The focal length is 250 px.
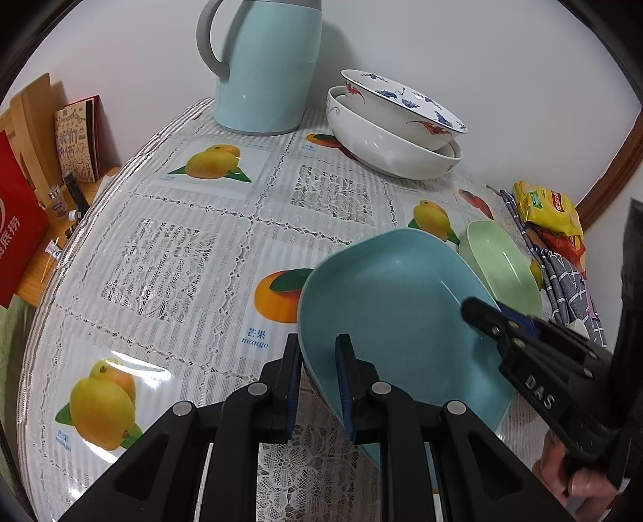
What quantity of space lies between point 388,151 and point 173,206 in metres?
0.215

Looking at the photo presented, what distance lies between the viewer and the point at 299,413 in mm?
132

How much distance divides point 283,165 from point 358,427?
24.3 cm

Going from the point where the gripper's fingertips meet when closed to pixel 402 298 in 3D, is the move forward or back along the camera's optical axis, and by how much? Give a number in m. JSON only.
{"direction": "forward", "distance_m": 0.033}

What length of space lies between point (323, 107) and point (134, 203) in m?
0.336

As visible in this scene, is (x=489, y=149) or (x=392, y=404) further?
(x=489, y=149)

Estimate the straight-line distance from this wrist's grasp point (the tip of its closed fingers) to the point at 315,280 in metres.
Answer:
0.034

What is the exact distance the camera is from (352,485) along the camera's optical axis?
0.373 ft

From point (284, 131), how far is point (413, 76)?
0.243m

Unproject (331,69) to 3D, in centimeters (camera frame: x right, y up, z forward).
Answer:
(2.2, 33.5, 28.7)

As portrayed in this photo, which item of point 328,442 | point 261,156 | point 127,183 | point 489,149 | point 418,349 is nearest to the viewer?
point 328,442

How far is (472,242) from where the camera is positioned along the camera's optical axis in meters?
0.254

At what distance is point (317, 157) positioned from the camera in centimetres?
26.3

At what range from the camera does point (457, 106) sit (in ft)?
1.003

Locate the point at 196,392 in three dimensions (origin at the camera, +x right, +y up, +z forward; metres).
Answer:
(-0.071, -0.066, 0.122)

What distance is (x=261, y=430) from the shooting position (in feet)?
0.212

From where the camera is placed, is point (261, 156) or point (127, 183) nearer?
point (127, 183)

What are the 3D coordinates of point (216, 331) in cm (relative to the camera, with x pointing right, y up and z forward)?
(-6.3, -3.3, 14.3)

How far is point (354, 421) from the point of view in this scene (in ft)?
0.227

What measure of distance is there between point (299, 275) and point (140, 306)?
0.381ft

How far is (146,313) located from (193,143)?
8.09 inches

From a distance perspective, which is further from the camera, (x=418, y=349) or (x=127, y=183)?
(x=127, y=183)

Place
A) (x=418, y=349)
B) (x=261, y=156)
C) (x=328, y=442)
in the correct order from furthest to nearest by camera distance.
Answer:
(x=261, y=156) > (x=418, y=349) > (x=328, y=442)

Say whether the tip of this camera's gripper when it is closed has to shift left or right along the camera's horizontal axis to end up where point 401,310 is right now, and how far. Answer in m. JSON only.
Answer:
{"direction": "right", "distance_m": 0.057}

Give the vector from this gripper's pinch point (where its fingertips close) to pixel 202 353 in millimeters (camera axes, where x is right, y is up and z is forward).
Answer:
(-69, -10, 4)

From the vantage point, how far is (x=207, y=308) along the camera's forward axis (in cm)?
14.9

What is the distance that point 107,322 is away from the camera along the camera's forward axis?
0.120 meters
